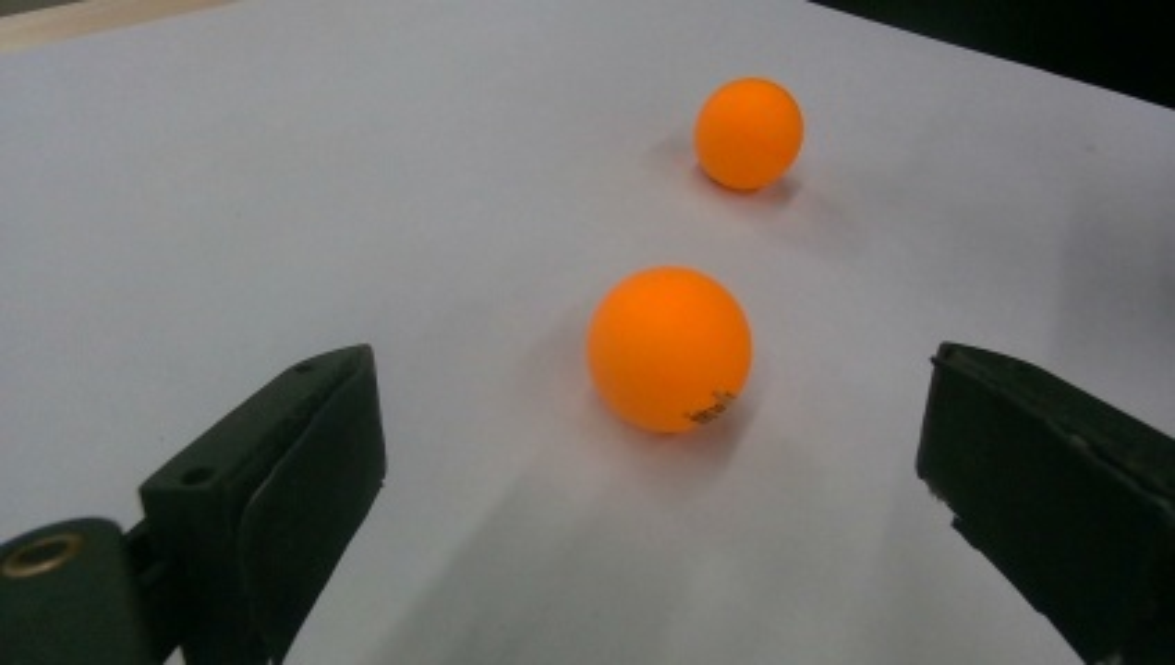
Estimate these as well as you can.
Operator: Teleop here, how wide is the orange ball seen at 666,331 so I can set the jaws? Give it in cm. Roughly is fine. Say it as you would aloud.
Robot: four centimetres
